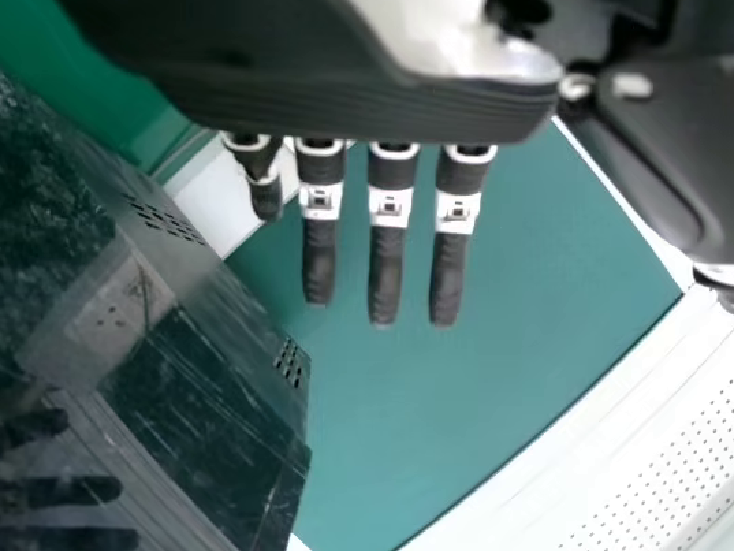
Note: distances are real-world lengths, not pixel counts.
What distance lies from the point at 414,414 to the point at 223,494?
0.525m

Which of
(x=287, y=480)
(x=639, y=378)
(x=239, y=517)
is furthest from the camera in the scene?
(x=639, y=378)

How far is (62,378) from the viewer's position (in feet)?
0.456

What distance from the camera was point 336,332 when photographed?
2.186 feet

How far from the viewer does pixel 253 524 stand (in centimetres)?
16.2

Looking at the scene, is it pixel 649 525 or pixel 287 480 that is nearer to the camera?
pixel 287 480

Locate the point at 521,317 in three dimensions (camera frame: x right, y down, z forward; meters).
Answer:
(0.194, 0.054, 0.659)

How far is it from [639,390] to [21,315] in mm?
701

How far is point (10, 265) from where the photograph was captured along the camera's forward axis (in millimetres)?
152

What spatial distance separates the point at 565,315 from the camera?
657mm

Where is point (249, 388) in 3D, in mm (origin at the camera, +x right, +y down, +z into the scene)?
(-56, 55, 251)

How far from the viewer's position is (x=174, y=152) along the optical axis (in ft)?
1.939

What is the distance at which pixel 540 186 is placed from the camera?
65.3 centimetres

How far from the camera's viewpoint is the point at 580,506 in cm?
65.5

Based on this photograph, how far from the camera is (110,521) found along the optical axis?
0.374 feet

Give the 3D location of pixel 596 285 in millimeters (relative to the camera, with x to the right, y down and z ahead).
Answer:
(295, 14, 655)

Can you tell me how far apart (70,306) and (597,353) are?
63.9cm

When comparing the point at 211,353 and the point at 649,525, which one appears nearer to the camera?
the point at 211,353

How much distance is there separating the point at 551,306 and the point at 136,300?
0.553 m

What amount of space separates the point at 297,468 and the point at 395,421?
1.510 feet

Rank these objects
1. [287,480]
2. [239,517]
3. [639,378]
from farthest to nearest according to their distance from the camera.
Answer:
[639,378]
[287,480]
[239,517]

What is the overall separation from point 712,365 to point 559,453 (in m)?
0.251

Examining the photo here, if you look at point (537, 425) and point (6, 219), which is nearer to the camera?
point (6, 219)
